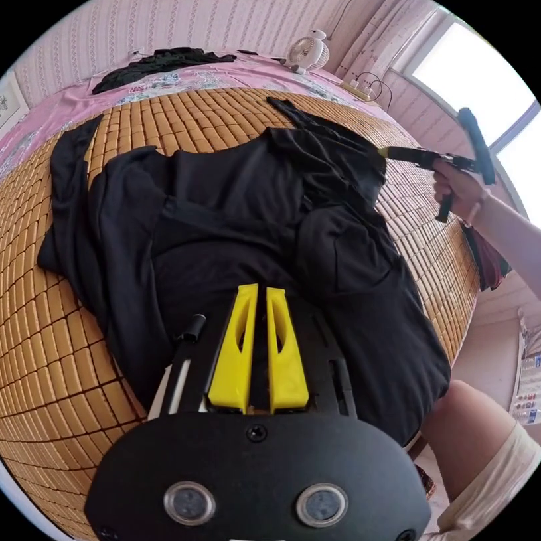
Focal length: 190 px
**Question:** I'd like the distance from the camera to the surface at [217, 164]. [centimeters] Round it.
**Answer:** 28 centimeters

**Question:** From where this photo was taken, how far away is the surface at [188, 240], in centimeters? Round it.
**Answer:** 21 centimeters

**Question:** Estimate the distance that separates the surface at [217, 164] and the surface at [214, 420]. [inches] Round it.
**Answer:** 13 inches

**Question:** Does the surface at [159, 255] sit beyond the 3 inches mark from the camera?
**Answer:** yes

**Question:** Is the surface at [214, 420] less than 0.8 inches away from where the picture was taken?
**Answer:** no

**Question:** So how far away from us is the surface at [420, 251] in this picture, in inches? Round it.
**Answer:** 15 inches

